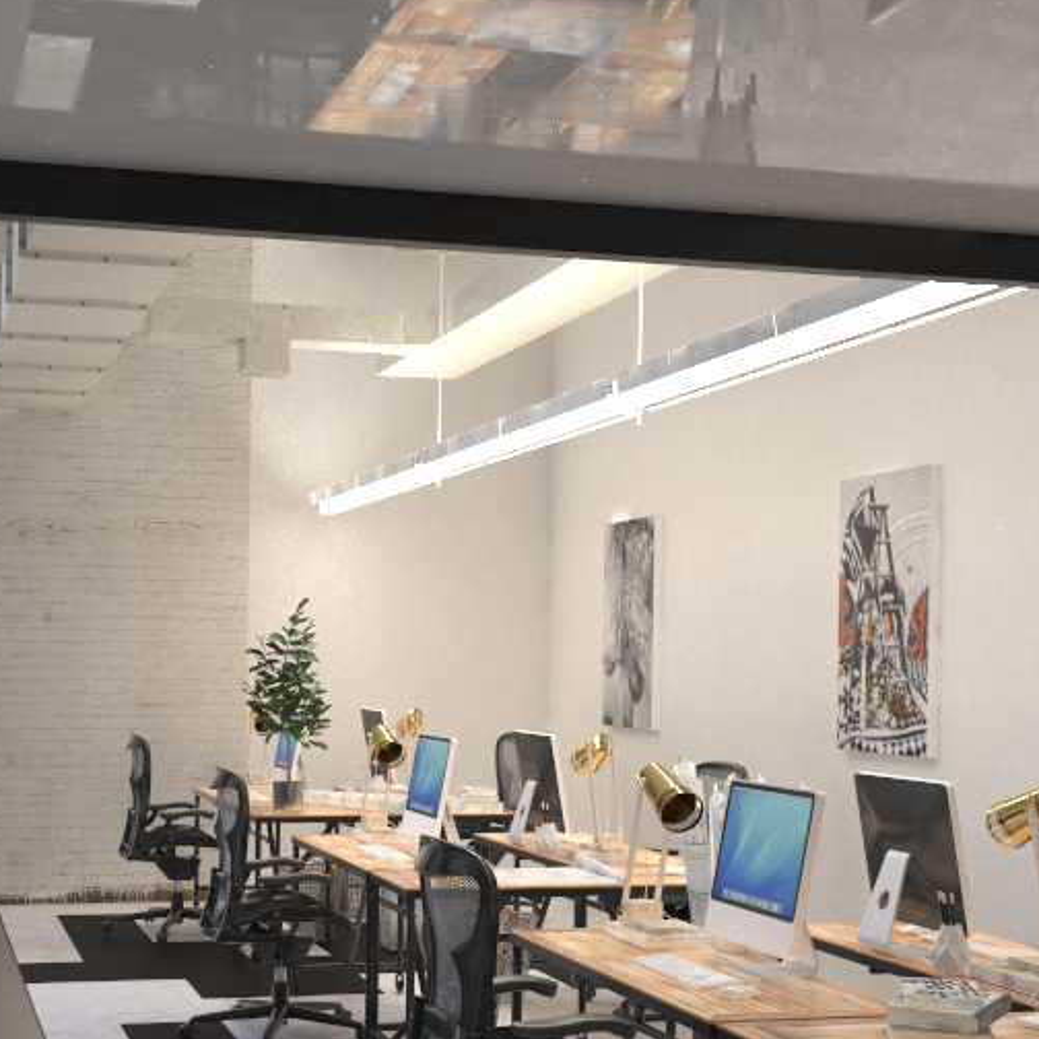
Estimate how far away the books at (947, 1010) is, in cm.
384.3
